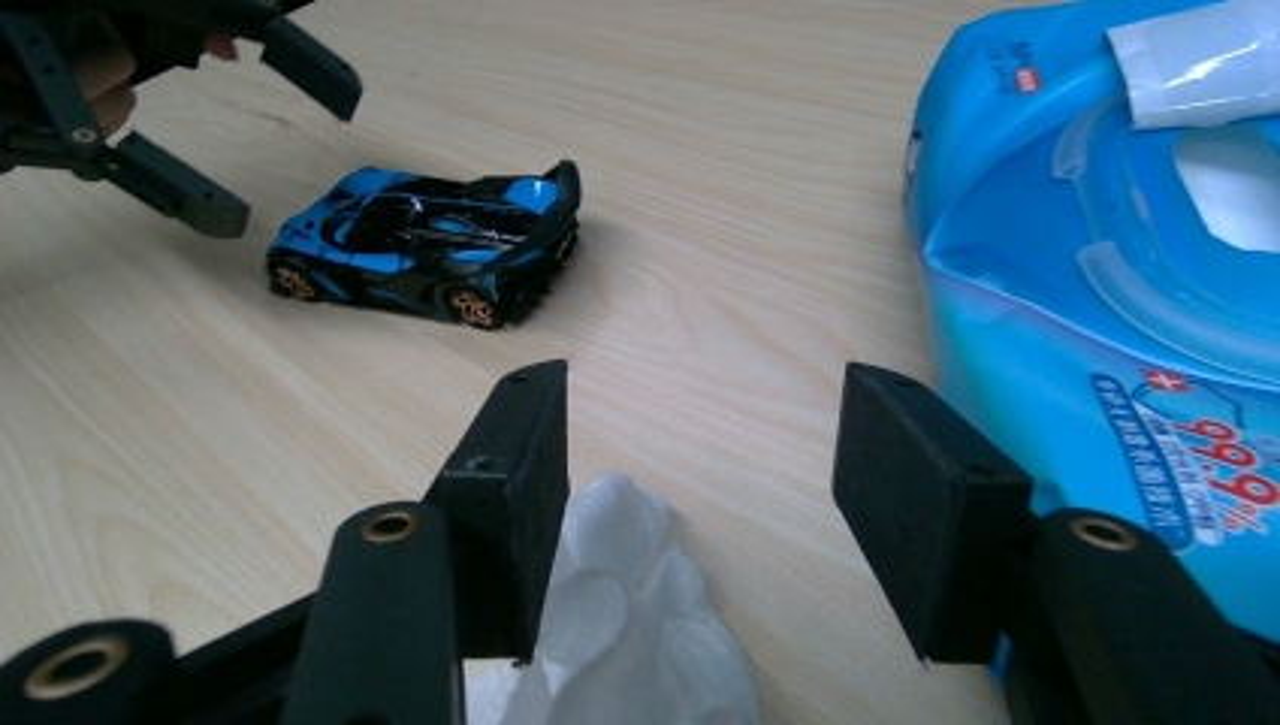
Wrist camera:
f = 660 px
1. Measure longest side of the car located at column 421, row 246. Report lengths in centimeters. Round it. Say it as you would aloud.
Thirteen centimetres
